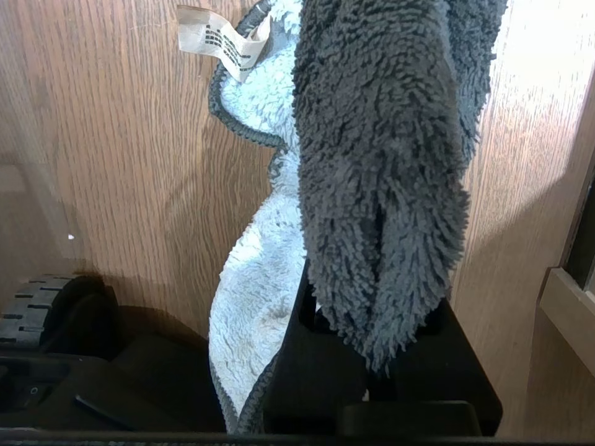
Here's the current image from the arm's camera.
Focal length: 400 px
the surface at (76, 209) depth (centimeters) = 48.7
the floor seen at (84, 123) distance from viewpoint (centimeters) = 43.9
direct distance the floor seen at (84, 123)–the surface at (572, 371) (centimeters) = 61.2
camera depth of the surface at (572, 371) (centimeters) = 43.0
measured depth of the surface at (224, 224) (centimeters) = 45.3
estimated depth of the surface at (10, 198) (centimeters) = 50.1
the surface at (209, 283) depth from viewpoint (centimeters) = 49.5
